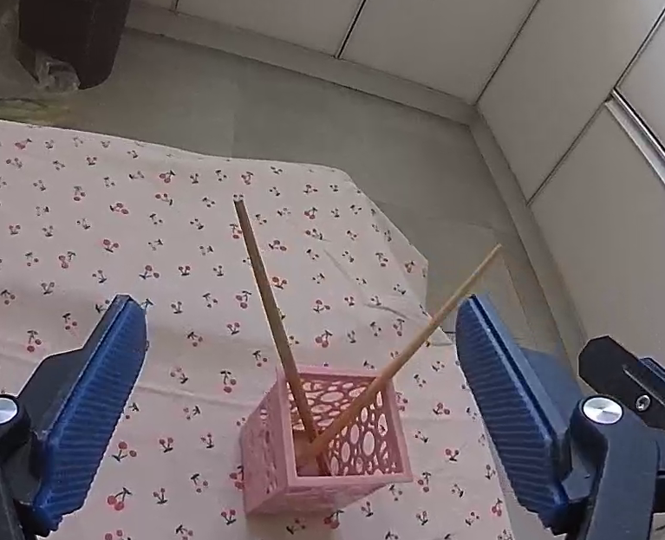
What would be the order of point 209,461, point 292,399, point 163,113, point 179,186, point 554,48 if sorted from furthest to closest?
point 554,48, point 163,113, point 179,186, point 209,461, point 292,399

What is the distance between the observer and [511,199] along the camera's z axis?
1216 mm

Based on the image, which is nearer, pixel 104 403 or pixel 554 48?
pixel 104 403

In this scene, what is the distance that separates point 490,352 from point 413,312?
41.7 cm

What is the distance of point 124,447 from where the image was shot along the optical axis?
0.338 m

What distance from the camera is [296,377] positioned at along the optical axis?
0.305m

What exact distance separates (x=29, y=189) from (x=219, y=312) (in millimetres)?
205

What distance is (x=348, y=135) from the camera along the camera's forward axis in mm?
1177

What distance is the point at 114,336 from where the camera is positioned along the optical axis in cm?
10.4

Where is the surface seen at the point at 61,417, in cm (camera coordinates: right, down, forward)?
(-4.5, 2.7, 8.2)

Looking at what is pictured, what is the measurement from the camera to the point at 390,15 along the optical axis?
112.2 cm

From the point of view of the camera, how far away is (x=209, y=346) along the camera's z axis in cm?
41.0

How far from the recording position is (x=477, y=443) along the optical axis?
458 millimetres

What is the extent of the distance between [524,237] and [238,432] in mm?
932

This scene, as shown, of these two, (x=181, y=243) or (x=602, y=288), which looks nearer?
(x=181, y=243)

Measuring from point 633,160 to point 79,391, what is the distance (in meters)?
0.967

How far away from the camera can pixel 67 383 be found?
89mm

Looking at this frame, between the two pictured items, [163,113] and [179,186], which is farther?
[163,113]

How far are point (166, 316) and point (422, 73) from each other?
3.497ft

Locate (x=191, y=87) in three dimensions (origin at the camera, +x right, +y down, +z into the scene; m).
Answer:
(-0.301, -0.383, 1.061)

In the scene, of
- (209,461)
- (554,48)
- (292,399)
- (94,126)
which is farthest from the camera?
(554,48)

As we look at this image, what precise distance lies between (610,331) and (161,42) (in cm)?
112.3

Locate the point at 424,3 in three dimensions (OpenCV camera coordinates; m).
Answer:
(0.218, -0.600, 1.100)
